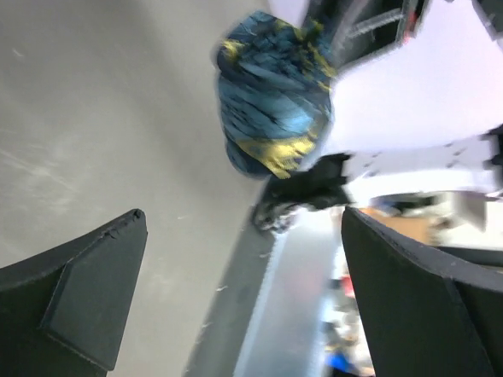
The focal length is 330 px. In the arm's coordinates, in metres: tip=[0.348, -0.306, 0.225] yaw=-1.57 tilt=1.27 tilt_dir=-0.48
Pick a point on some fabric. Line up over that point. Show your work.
Fabric: pixel (276, 73)
Going straight down, the gripper lands at: (31, 217)
Error right in the picture ≈ 0.007 m
Error up in the picture ≈ 0.065 m
Picture right, in the arm's axes = (cos(yaw), sin(yaw)) = (cos(-1.57), sin(-1.57)) = (0.001, -1.000)
Picture up, in the arm's axes = (-sin(yaw), cos(yaw)) = (1.000, 0.001)
Move = error right * picture right + error up * picture up = 0.007 * (0.001, -1.000) + 0.065 * (1.000, 0.001) = (0.065, -0.007) m
Goal = tip + move = (0.348, -0.306) + (0.065, -0.007) = (0.413, -0.313) m
Length of the move = sqrt(0.065^2 + (-0.007)^2) = 0.065 m
Lined up before moving (within 0.02 m)? 0.065 >= 0.02, so no
